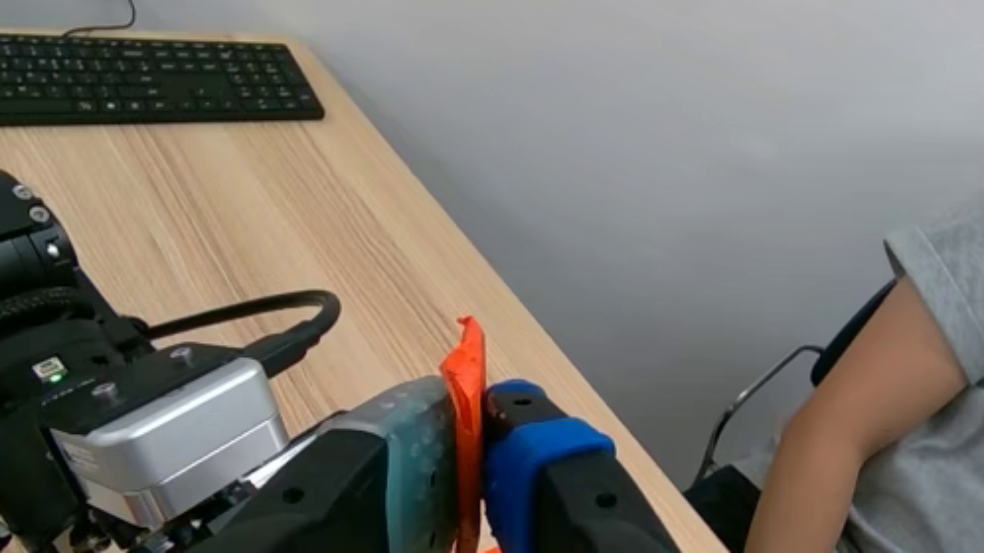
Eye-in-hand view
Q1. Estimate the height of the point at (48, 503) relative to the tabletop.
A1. Around 206 millimetres

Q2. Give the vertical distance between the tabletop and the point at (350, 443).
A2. Around 342 millimetres

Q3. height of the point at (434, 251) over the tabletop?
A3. Around 0 millimetres

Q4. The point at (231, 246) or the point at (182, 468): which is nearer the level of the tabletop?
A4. The point at (231, 246)

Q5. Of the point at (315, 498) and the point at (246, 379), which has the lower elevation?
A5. The point at (246, 379)

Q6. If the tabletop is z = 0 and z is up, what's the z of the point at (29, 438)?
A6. Around 217 millimetres

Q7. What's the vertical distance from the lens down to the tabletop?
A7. Around 423 millimetres

